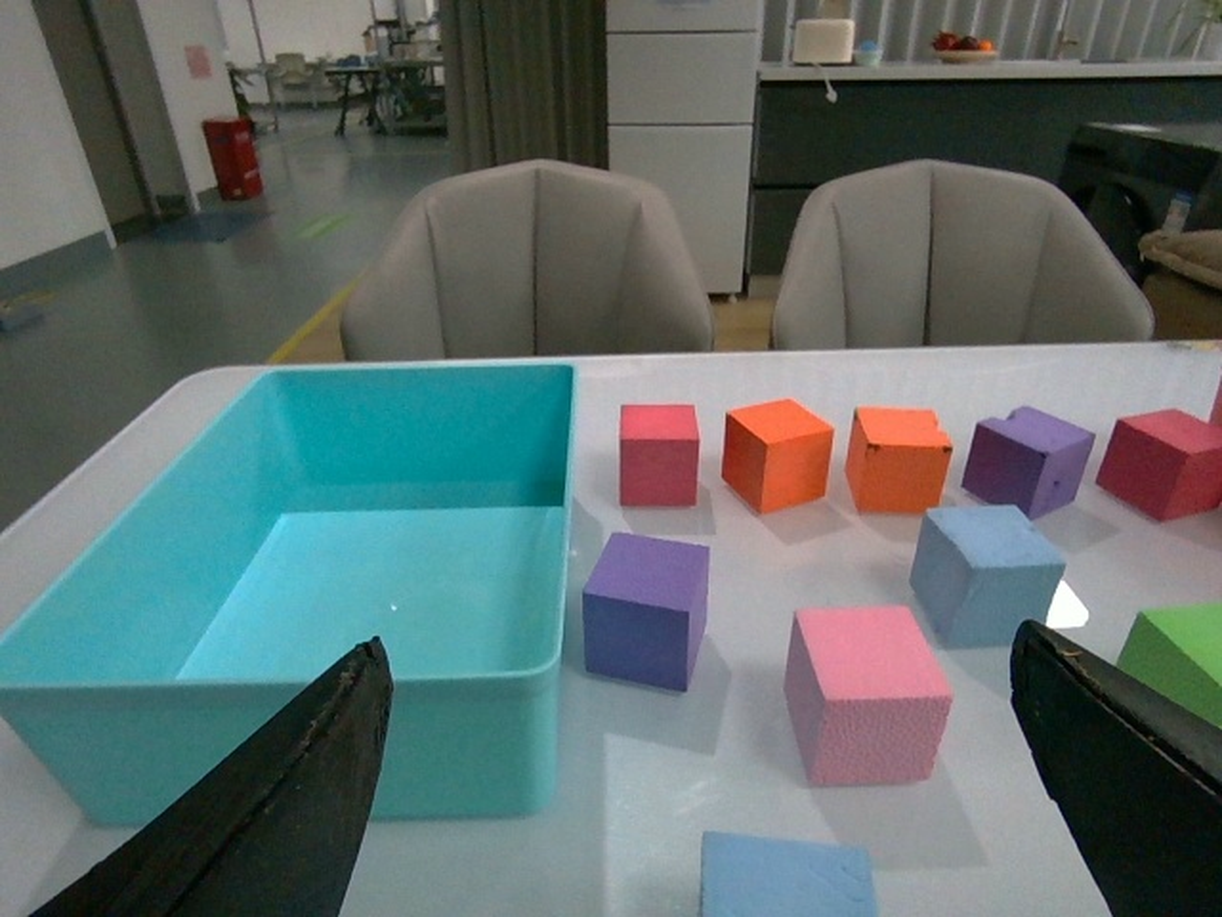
Measured across, the blue block at [986, 572] comes to 9 centimetres.
